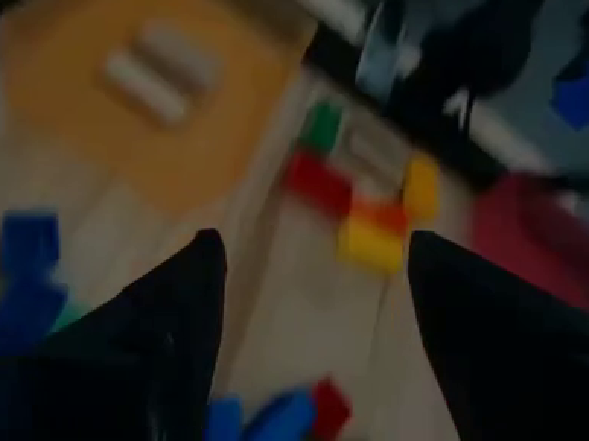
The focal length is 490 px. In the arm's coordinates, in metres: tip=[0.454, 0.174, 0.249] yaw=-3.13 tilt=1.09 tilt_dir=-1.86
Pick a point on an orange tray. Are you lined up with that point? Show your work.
Orange tray: pixel (63, 31)
Going straight down, the gripper lands at: (83, 434)
Offset right in the picture: about -0.091 m
Offset up in the picture: about 0.286 m
Picture right, in the arm's axes = (cos(yaw), sin(yaw)) = (cos(-3.13), sin(-3.13)) = (-1.000, -0.012)
Picture up, in the arm's axes = (-sin(yaw), cos(yaw)) = (0.012, -1.000)
Move = offset right * picture right + offset up * picture up = -0.091 * (-1.000, -0.012) + 0.286 * (0.012, -1.000) = (0.094, -0.285) m
New position = tip + move = (0.454, 0.174) + (0.094, -0.285) = (0.548, -0.111) m
Distance to move = sqrt(0.094^2 + (-0.285)^2) = 0.300 m
Lined up (within 0.02 m)? 0.300 >= 0.02, so no
